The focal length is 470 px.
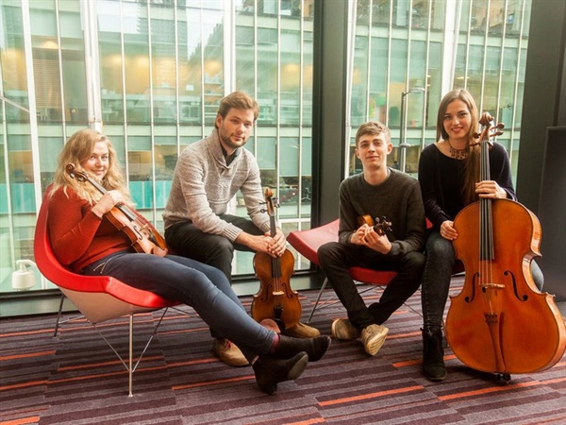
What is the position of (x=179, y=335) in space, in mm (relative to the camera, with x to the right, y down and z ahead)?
(-557, 664, 2523)

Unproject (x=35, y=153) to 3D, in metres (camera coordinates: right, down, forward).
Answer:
(-1.56, -0.37, 2.95)

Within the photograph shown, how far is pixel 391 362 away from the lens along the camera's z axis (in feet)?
7.25

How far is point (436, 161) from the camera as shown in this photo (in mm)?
2318

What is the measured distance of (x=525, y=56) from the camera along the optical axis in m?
2.93

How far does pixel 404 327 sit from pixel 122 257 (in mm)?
1581

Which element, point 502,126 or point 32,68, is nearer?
point 502,126

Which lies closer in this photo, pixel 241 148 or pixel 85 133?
pixel 85 133

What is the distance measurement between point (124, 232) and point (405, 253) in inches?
51.5

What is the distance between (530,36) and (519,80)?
1.88 ft

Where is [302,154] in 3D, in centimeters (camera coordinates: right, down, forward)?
(14, -43, 347)

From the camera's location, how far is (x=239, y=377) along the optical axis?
2047 millimetres

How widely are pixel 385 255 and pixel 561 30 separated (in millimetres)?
1723

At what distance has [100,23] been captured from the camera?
2.95 metres

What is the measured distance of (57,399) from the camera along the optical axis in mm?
1857

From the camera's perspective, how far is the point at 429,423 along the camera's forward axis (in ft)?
5.57

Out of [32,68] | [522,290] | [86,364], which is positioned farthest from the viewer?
[32,68]

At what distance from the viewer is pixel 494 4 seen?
3.74 metres

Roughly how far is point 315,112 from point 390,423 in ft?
7.30

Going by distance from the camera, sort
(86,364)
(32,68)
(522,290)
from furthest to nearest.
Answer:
(32,68) → (86,364) → (522,290)

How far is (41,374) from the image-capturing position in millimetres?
2078

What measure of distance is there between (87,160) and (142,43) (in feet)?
4.52

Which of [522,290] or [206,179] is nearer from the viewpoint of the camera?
[522,290]
